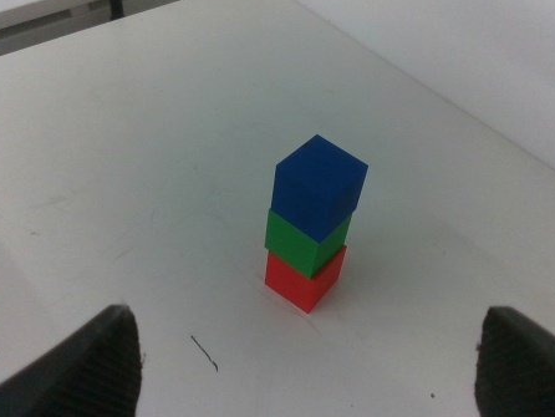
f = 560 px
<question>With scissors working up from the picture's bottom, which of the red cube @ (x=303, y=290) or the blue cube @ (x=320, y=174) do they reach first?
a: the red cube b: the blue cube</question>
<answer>a</answer>
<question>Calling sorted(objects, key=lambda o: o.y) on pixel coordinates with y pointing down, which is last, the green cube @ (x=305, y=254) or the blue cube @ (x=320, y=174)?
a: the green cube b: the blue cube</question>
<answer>a</answer>
